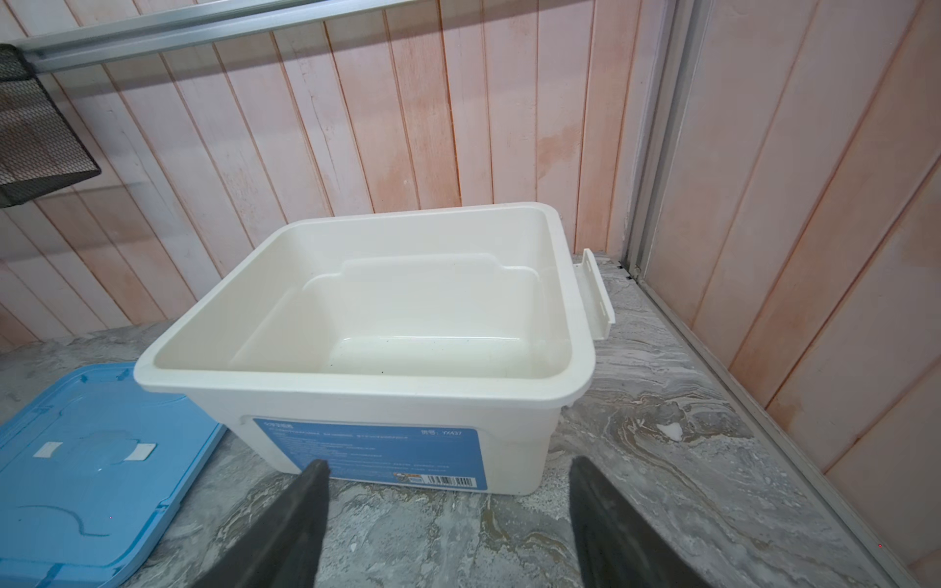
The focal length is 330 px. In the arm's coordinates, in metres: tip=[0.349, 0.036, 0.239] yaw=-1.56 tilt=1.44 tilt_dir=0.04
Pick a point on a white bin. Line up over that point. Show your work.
White bin: pixel (390, 348)
Spot straight below the gripper: below the picture
Gap right in the picture ≈ -0.112 m
Gap up in the picture ≈ 0.283 m
Picture right, in the arm's axes = (cos(yaw), sin(yaw)) = (cos(-1.56), sin(-1.56)) = (0.011, -1.000)
Picture up, in the arm's axes = (-sin(yaw), cos(yaw)) = (1.000, 0.011)
Move = gap right × picture right + gap up × picture up = -0.112 × (0.011, -1.000) + 0.283 × (1.000, 0.011) = (0.282, 0.115) m
Target = tip + move = (0.349, 0.036) + (0.282, 0.115) = (0.631, 0.151) m
Length of the move = √(0.282² + 0.115²) = 0.305 m
Lined up before moving (within 0.02 m)? 0.305 ≥ 0.02, so no
